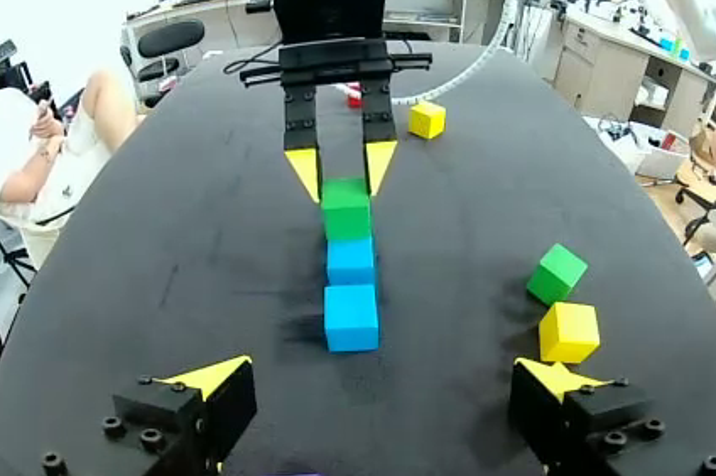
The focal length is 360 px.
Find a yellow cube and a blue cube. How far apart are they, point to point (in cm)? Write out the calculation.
Yellow cube: pixel (564, 331), depth ≈ 19.3 cm
Blue cube: pixel (352, 318), depth ≈ 20.0 cm
Gap in the image plane ≈ 13.0 cm
Depth gap = 20.0 - 19.3 = 0.7 cm
Total distance = √(gap in the image plane² + depth gap²) = √(13.0² + 0.7²) = 13.0 cm
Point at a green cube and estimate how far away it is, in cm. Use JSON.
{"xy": [561, 267], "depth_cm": 22.9}
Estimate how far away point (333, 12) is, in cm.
18.6
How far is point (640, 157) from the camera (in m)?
1.599
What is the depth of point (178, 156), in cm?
37.0
